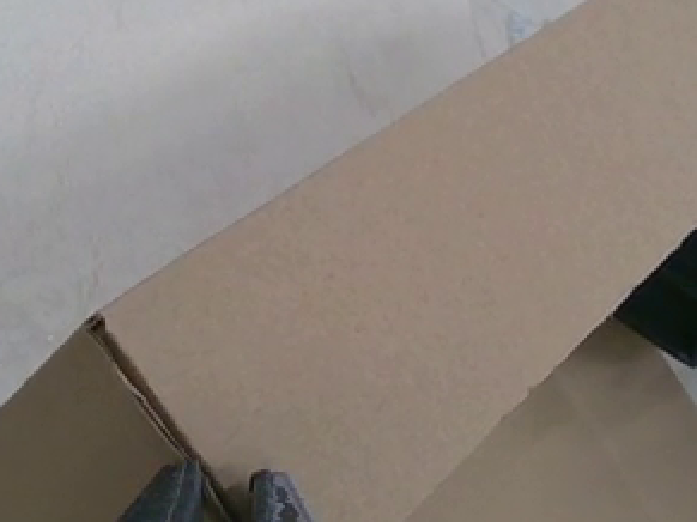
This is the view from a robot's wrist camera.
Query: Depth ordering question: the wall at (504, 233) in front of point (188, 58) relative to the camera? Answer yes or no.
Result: yes
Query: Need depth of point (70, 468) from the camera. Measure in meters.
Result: I'd estimate 0.187 meters.
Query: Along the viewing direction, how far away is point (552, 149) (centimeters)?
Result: Depth: 21.2 centimeters.
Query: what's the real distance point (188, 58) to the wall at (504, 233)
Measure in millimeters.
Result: Around 238 millimeters.
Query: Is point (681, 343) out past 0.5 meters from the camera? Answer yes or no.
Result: no
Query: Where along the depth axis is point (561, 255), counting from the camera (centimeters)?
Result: That's 20.0 centimeters.
